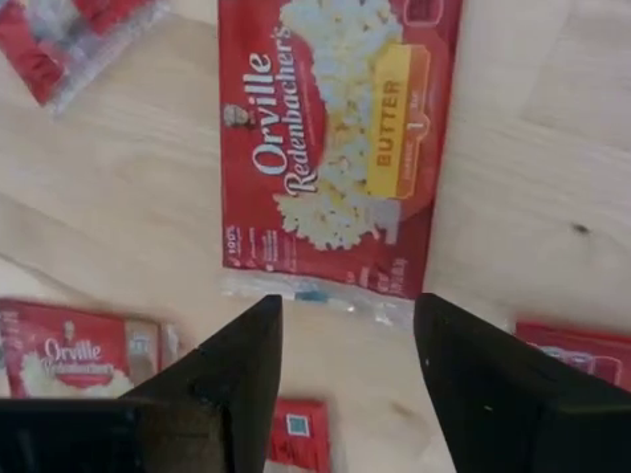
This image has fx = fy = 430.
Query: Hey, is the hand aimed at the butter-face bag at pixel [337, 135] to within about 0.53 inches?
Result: no
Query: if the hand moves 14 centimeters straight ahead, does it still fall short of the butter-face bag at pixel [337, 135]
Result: no
